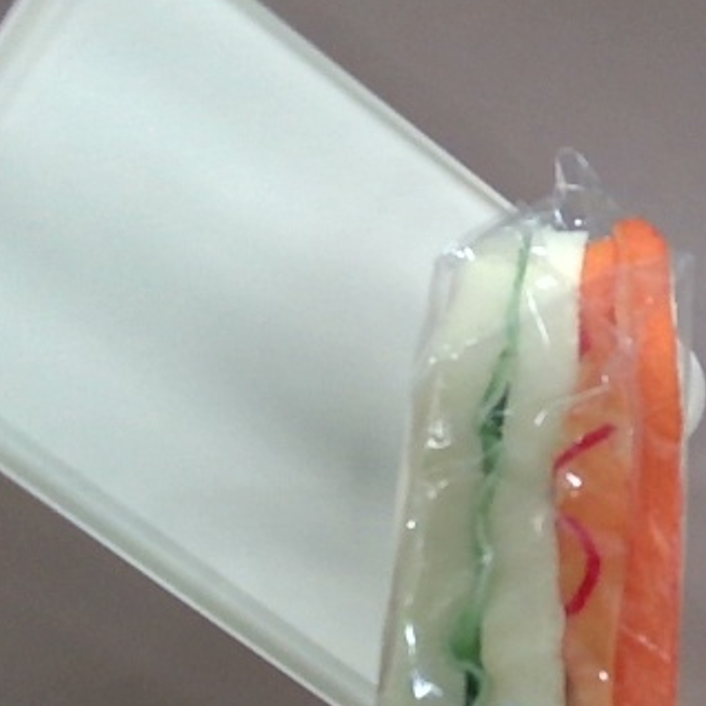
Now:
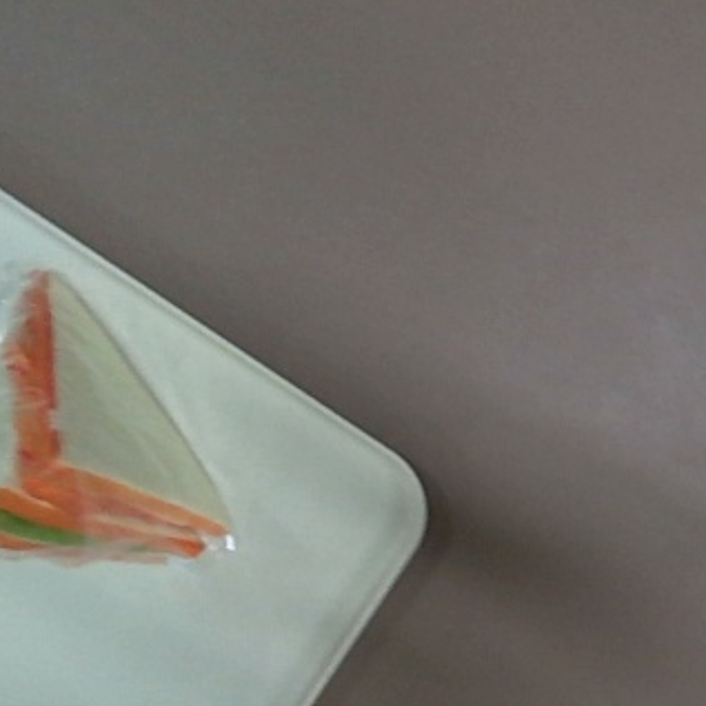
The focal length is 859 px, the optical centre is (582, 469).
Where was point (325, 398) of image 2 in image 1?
hidden
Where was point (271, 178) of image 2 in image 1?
[569, 65]
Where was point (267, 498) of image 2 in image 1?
hidden
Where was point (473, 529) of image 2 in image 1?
out of view
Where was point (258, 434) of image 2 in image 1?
hidden
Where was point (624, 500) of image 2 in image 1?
out of view
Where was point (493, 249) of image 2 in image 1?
out of view
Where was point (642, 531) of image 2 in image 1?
out of view
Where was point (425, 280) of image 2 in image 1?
out of view
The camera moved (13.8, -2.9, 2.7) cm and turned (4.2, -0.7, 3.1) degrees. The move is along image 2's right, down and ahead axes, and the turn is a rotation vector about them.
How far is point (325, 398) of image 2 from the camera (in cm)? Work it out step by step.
In image 1: hidden, so can't triangulate
Depth ≈ 41.9 cm
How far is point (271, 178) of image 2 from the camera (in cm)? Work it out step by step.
In image 1: (569, 65)
Lens distortion: small
Corrected for the turn = (569, 65) rotated by (-4.2, 0.7, -3.1) degrees = (560, 140)
Shift in x = 560 - 271 = 289 px
Pixels from centre = 560 - 582 = -22 px
Depth = (focal length · move right - pixels from centre · move ahead) / shift = (859 · 13.8 - (-22) · 2.7) / 289 = (11854.2 - (-59.4)) / 289 = 11913.6 / 289 = 41.2 cm
